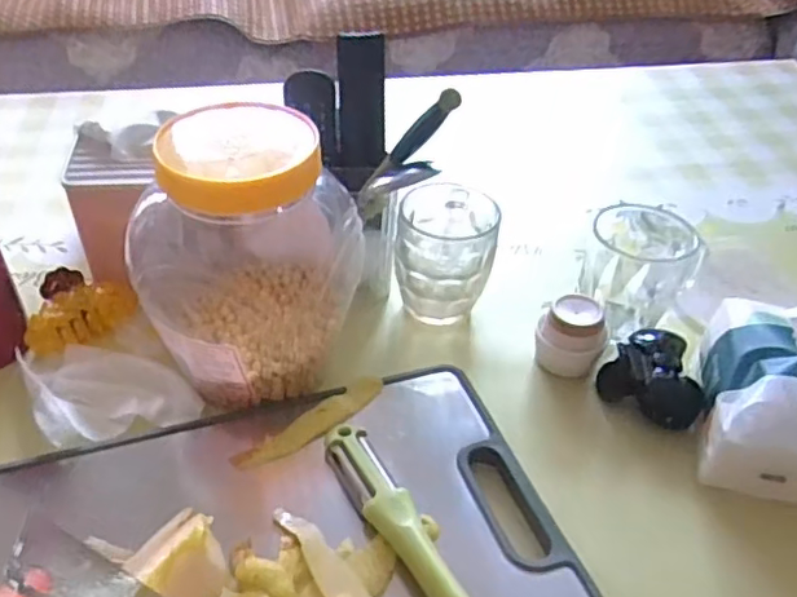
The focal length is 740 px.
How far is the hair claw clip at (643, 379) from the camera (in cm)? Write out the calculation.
Edges: (595, 386), (701, 386)
True size: about 7.7 cm
Size in the image = 701 - 595 = 106 px
Distance from the camera = focal length * true size / size in the image = 740 * 7.7 / 106 = 53.8 cm
